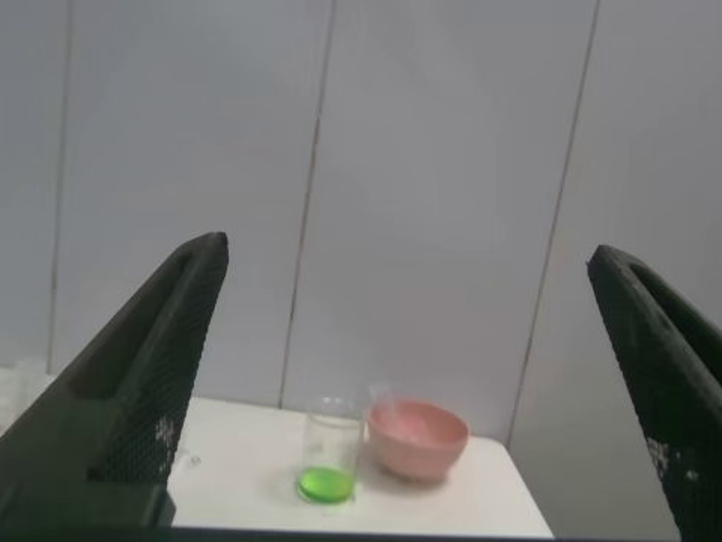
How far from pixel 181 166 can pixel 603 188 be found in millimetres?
673

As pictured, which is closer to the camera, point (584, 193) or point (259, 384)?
point (584, 193)

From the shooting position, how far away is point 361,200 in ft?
2.57

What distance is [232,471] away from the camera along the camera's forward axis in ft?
2.06

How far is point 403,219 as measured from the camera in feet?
2.59

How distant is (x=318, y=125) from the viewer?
0.77m

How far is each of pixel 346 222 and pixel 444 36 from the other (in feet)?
1.05

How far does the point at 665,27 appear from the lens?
2.399 ft

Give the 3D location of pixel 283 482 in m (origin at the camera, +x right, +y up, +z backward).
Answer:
(-0.099, -0.271, -0.622)

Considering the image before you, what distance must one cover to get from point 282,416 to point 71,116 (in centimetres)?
58.0

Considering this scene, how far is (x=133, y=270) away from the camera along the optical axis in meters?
0.81

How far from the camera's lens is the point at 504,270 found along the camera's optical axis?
798 millimetres

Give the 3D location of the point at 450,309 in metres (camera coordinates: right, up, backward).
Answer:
(0.149, -0.064, -0.809)

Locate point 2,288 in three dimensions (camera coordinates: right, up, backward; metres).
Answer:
(-0.599, -0.029, -0.815)

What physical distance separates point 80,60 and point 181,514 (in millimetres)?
673

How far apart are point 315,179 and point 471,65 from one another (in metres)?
0.30

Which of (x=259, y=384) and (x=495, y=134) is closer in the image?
(x=495, y=134)

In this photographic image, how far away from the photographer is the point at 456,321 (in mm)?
812

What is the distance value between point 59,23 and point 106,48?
0.08 meters

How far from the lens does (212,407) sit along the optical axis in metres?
0.80
